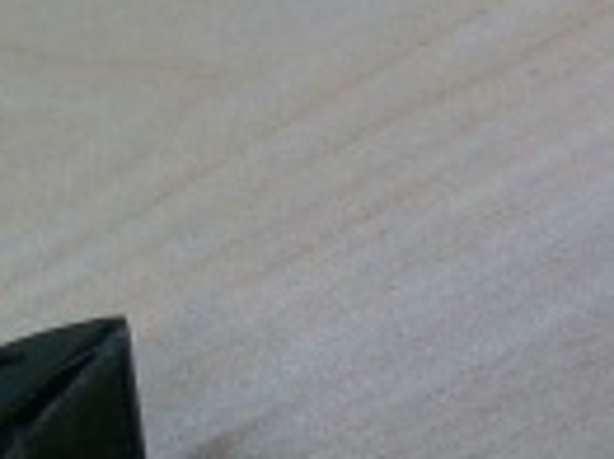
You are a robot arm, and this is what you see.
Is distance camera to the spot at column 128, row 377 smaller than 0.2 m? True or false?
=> True.
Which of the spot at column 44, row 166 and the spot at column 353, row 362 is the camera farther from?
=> spot at column 44, row 166
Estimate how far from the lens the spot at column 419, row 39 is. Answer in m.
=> 0.127
